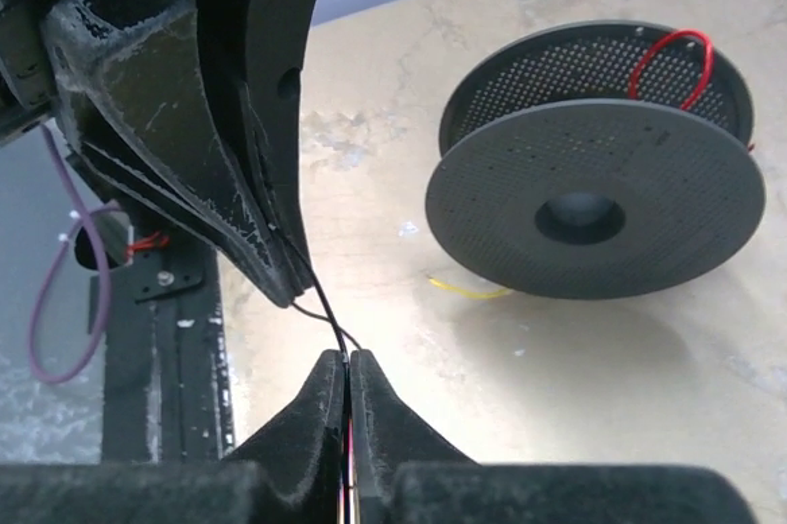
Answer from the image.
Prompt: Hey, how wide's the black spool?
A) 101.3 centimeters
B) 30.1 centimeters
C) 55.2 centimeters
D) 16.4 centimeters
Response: D)

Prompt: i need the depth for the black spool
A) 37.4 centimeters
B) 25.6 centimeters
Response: A)

